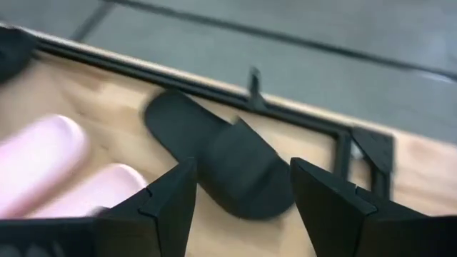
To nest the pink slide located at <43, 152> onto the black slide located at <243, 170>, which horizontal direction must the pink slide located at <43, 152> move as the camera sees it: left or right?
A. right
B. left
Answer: A
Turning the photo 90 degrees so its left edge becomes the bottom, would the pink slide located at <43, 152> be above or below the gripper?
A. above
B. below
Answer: B
